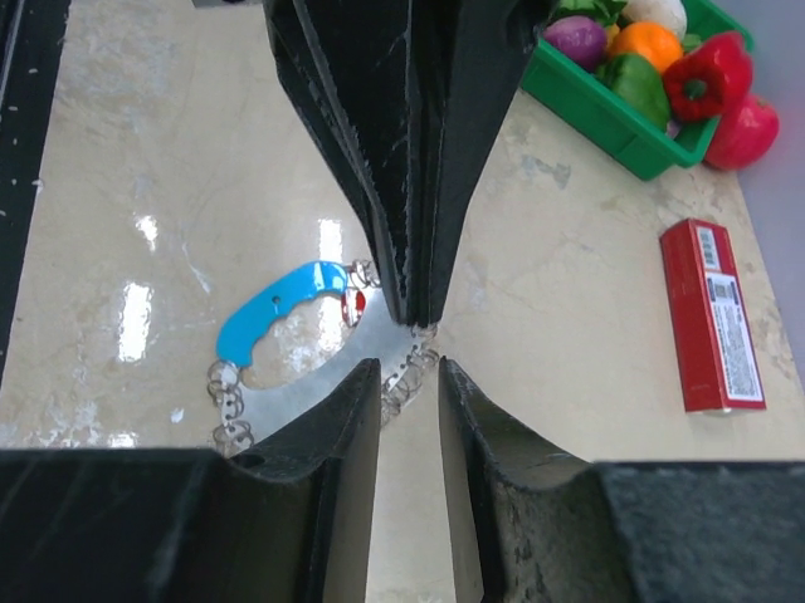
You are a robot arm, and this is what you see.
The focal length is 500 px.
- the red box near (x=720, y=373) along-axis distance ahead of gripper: 6 inches.
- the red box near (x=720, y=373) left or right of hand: Right.
